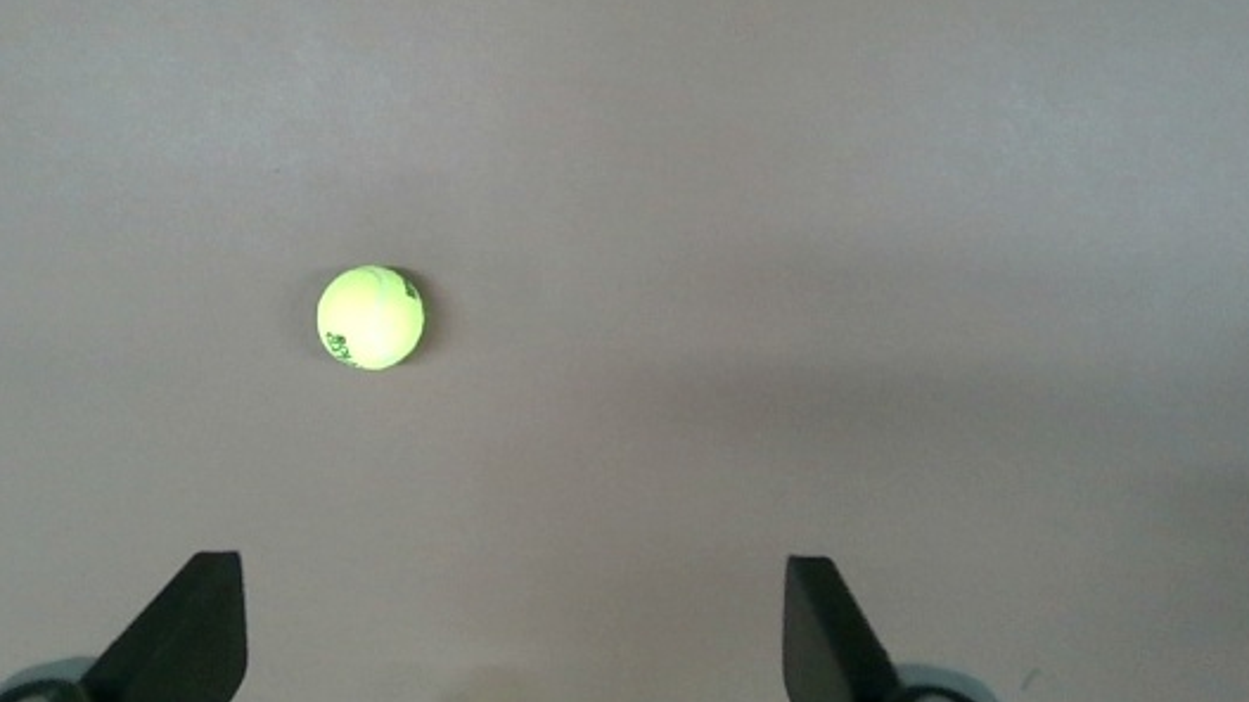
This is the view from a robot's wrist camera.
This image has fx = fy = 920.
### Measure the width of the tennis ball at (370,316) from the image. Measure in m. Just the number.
0.066

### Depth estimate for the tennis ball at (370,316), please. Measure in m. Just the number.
0.586

